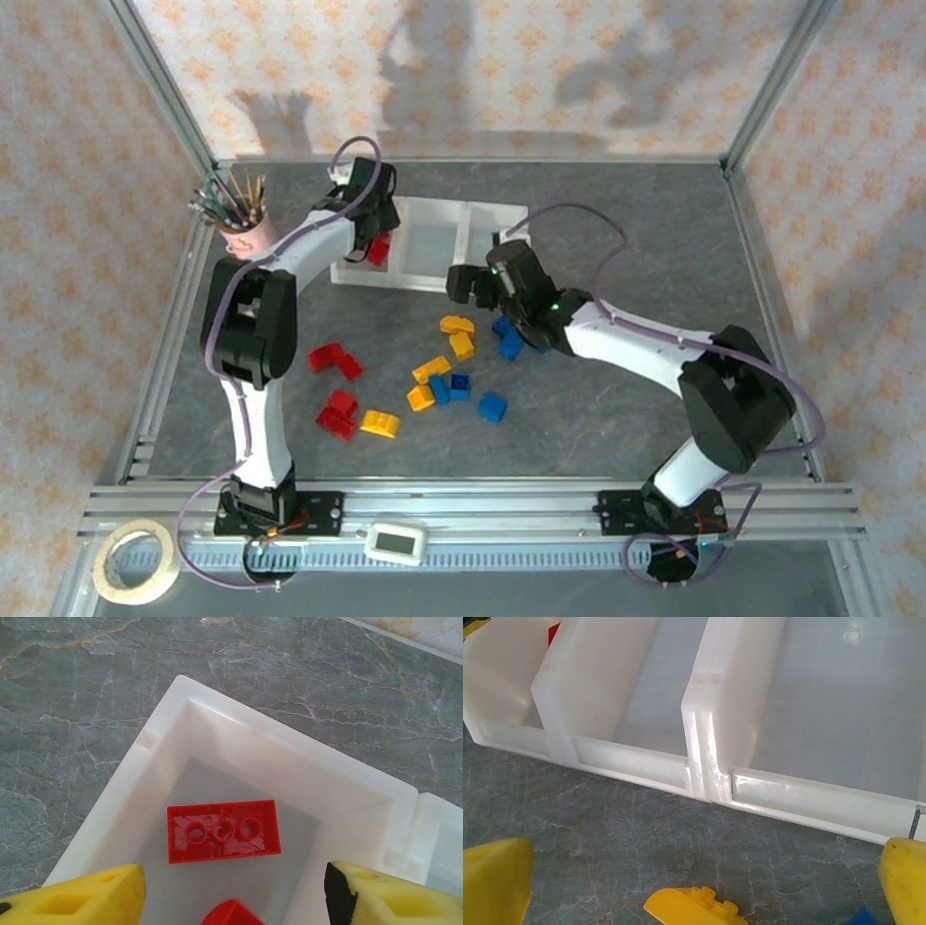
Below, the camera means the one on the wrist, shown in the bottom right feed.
### Looking at this photo, what's the depth of the yellow brick at (697, 913)?
About 18.3 cm

### Relative to my fingertips, how far to the side is the tray at (712, 773)?
0.3 cm to the right

### What is the distance between the camera and the tray at (712, 773)?
About 19.2 cm

### In the wrist-mounted camera's picture, how far above or below the tool's aim does the yellow brick at (697, 913) appear?
9.8 cm down

